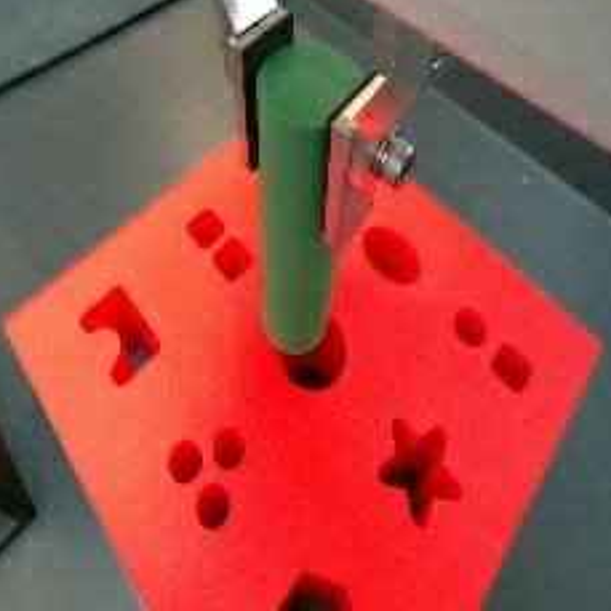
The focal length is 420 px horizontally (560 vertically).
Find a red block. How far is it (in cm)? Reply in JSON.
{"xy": [348, 510], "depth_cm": 18.1}
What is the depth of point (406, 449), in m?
0.207
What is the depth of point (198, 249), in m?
0.244
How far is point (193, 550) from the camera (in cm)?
17.2
